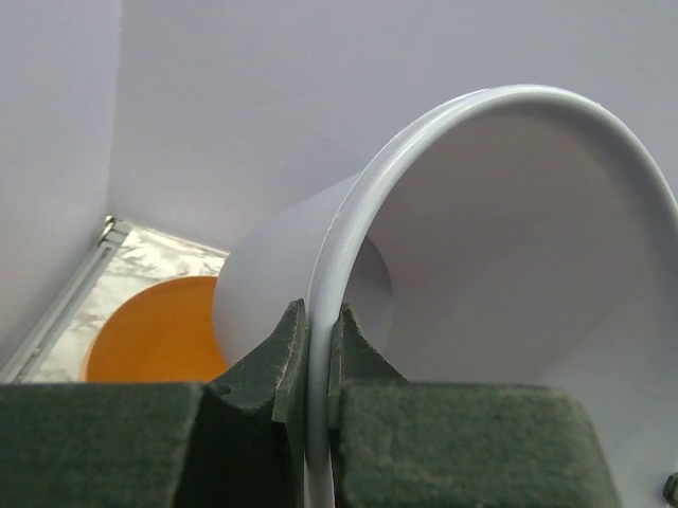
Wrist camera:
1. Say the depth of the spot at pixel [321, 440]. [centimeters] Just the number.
4.8
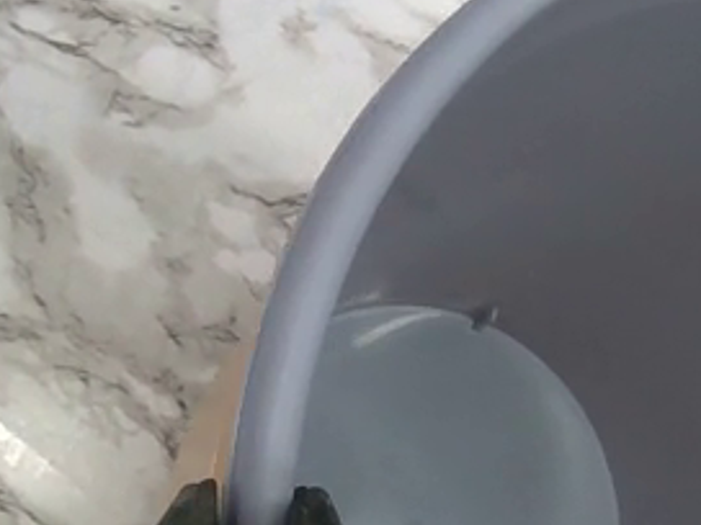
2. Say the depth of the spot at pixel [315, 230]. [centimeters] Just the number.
14.5
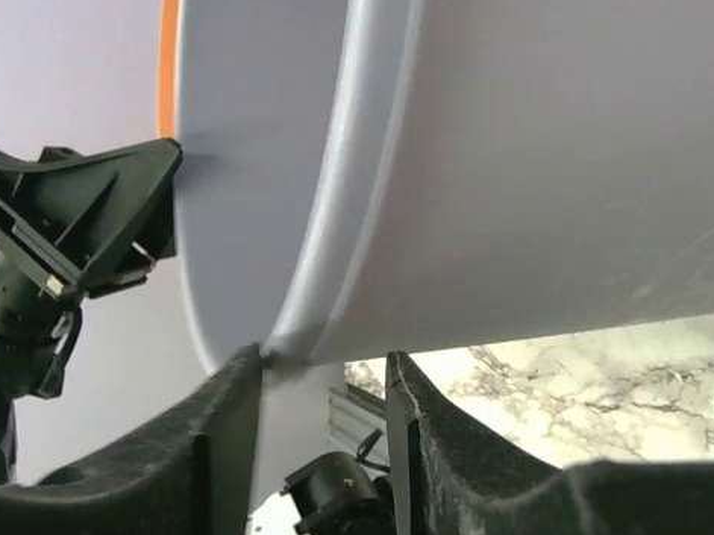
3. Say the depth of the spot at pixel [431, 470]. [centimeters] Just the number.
7.6
